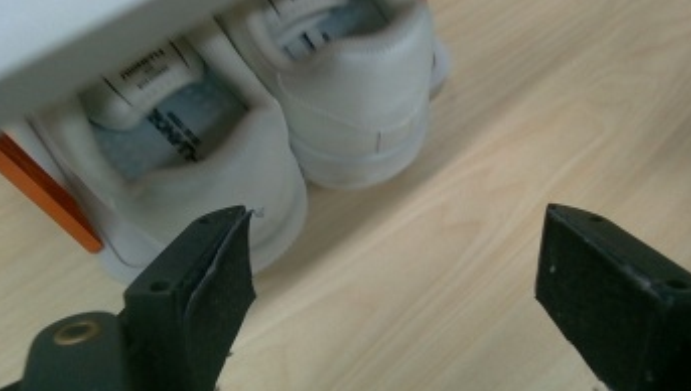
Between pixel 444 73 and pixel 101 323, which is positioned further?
pixel 444 73

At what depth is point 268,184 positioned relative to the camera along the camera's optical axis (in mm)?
180

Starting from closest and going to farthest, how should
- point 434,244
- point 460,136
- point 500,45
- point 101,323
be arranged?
point 101,323 → point 434,244 → point 460,136 → point 500,45

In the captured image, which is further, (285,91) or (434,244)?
(434,244)

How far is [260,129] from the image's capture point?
0.17 m

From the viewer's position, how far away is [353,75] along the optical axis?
0.558 ft

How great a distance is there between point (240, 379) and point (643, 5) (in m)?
0.38

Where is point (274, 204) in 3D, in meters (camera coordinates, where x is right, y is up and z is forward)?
(-0.030, -0.004, 0.191)

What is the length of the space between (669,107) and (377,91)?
0.25 meters

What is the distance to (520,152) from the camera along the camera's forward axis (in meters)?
0.28

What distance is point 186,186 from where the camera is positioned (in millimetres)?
158

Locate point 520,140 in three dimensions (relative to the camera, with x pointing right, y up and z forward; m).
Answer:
(0.114, 0.036, 0.284)

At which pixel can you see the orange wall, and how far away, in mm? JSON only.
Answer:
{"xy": [37, 186], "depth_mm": 201}

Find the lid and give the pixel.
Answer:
[47,13]

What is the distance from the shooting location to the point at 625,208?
274 millimetres

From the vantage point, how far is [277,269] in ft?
0.81

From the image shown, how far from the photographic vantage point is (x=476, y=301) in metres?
0.25

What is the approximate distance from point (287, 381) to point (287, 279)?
0.05m

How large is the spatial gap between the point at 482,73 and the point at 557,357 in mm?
185
